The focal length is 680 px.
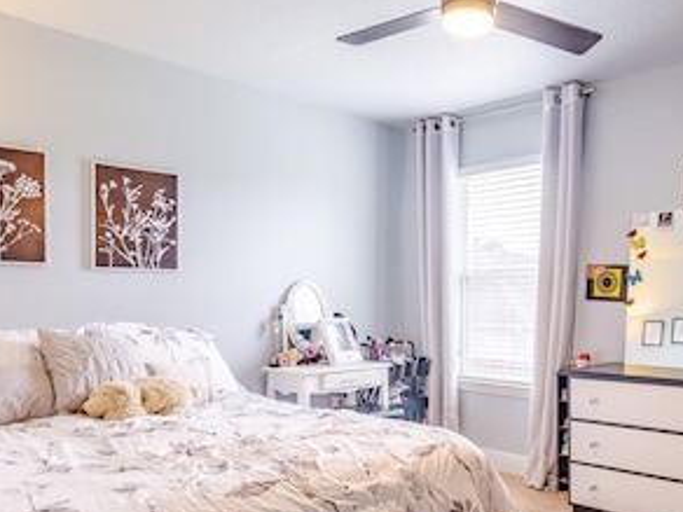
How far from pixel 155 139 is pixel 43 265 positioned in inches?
35.8

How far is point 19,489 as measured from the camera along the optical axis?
5.67 feet

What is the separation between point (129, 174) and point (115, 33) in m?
0.69

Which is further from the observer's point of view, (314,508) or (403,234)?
(403,234)

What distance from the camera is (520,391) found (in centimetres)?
428

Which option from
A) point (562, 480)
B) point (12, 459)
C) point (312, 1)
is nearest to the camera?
point (12, 459)

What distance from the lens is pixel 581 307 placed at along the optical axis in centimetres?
394

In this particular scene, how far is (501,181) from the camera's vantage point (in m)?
4.52

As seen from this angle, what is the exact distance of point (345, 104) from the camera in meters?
4.70

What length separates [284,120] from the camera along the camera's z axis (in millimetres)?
4608

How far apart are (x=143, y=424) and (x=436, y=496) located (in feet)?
3.97

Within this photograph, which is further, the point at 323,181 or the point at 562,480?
the point at 323,181

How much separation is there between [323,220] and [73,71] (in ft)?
5.50

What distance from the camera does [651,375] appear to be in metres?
3.10

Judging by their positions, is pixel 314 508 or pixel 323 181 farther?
pixel 323 181

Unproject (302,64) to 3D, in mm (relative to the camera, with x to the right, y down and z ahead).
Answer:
(-173, -1037, 3980)

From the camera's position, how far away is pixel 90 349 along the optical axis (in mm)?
3145

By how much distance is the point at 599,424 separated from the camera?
3227 millimetres

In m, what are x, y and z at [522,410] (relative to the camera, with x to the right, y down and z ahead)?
(1.21, 1.03, 4.28)

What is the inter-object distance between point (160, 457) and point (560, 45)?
197cm

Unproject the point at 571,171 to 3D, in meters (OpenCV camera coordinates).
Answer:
(1.37, -0.50, 3.91)

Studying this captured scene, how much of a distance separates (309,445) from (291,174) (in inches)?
108

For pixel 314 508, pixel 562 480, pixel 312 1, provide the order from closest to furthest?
pixel 314 508, pixel 312 1, pixel 562 480
